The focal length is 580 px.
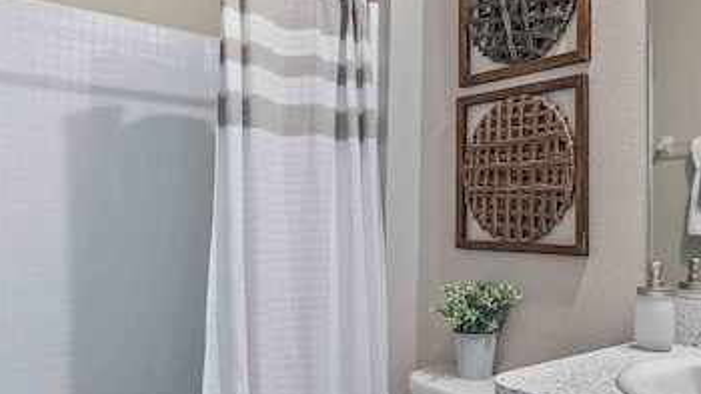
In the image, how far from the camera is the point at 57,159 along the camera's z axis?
2033mm

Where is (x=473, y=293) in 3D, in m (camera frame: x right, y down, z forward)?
(0.34, 0.26, 1.52)

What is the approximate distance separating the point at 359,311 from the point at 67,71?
124 cm

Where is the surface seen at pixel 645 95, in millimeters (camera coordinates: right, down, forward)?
(689, -240, 1277)

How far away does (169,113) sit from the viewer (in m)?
2.22

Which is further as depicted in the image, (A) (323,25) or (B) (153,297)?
(B) (153,297)

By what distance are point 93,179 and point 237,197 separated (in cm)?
82

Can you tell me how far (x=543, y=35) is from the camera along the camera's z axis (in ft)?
4.95

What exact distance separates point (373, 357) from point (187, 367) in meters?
0.84

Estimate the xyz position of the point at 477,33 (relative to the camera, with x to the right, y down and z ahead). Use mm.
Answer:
(381, -479, 1706)

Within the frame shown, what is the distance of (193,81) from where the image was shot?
2.27 m

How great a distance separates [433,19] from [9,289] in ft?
5.11

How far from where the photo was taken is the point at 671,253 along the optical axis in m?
1.20

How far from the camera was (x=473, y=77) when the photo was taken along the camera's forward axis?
67.5 inches

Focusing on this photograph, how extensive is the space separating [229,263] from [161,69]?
103cm

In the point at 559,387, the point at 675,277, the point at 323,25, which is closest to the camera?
the point at 559,387

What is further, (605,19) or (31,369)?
(31,369)

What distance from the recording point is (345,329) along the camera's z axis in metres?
1.64

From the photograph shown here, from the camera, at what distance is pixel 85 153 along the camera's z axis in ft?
6.80

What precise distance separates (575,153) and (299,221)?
748 millimetres

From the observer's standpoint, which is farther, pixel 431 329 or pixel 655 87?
pixel 431 329

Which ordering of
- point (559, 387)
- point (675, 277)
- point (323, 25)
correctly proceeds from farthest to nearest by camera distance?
1. point (323, 25)
2. point (675, 277)
3. point (559, 387)

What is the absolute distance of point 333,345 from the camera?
1.59 m
